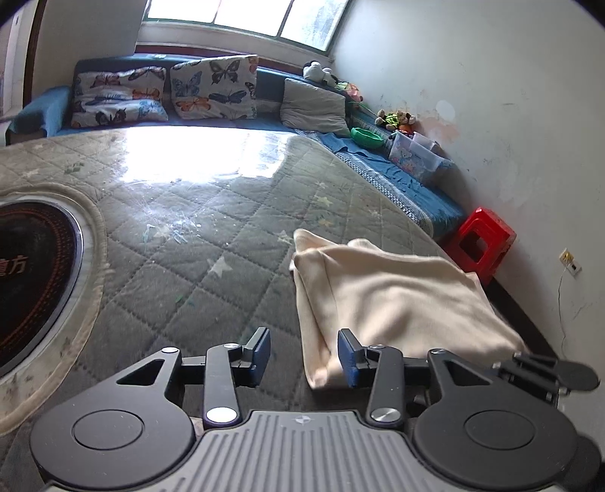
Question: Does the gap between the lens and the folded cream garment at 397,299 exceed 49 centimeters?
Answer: nope

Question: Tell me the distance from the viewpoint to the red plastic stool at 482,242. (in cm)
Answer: About 147.8 centimeters from the camera.

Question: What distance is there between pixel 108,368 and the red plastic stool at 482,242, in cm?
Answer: They're about 182.7 centimeters apart.

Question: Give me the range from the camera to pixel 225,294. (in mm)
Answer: It's roughly 221 millimeters from the lens.

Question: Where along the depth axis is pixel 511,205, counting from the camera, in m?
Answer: The depth is 1.507 meters.

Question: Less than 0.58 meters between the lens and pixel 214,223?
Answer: yep

